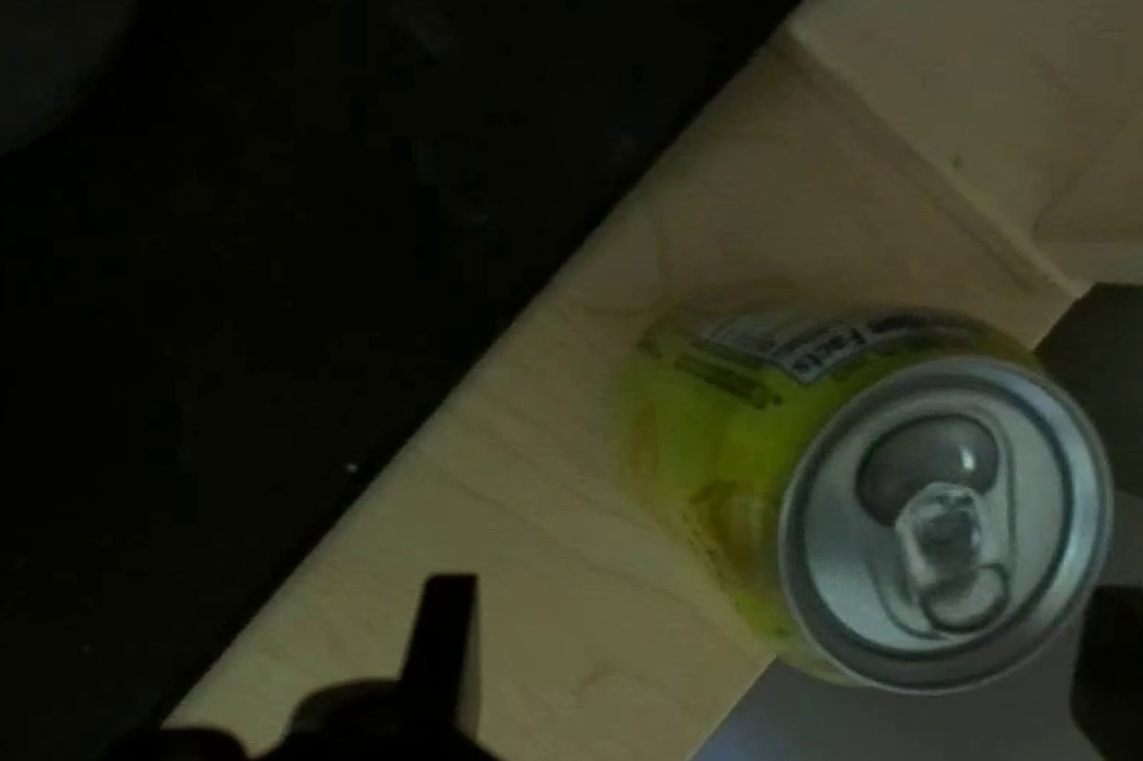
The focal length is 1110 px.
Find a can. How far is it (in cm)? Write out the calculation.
Position in the image: (867, 458)
Edge pixels: (866, 311), (866, 683)
Span in pixels = 683 - 311 = 372 px
Real span ≈ 5.8 cm
Distance = focal length · real span / span in pixels = 1110 · 5.8 / 372 = 17.3 cm
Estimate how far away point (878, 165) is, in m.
0.27
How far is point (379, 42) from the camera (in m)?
0.25
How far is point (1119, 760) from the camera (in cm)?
14.7
